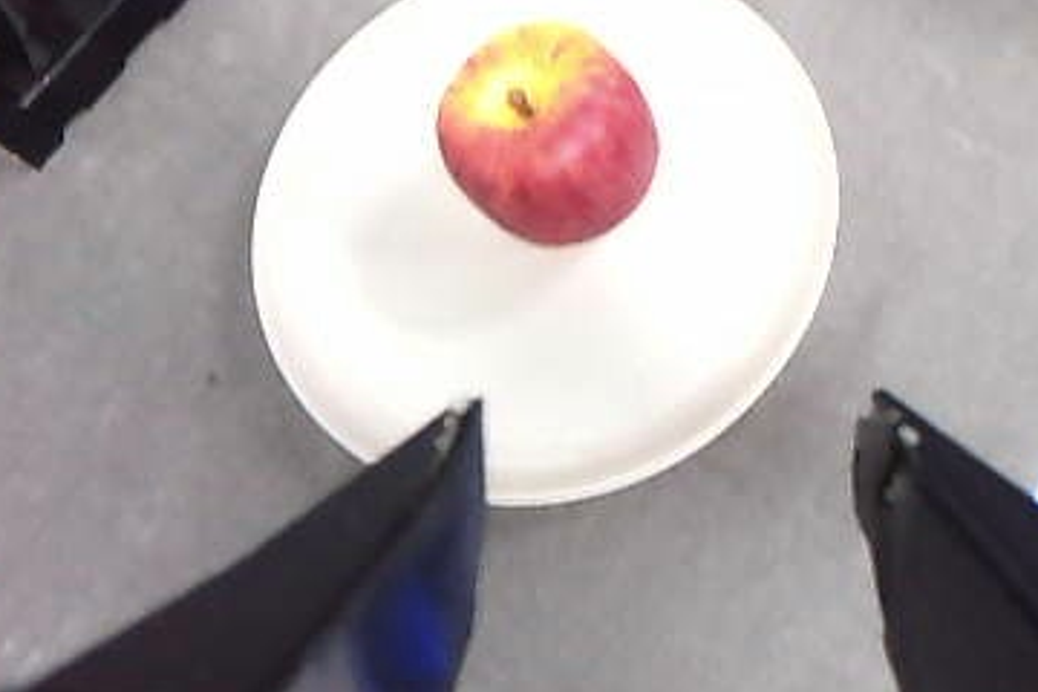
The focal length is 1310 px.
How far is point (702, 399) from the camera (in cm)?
43.4
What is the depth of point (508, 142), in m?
0.402
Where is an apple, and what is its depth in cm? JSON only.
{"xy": [546, 128], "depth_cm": 40.3}
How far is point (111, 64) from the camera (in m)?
0.517
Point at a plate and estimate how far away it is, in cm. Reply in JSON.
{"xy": [609, 353], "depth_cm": 44.6}
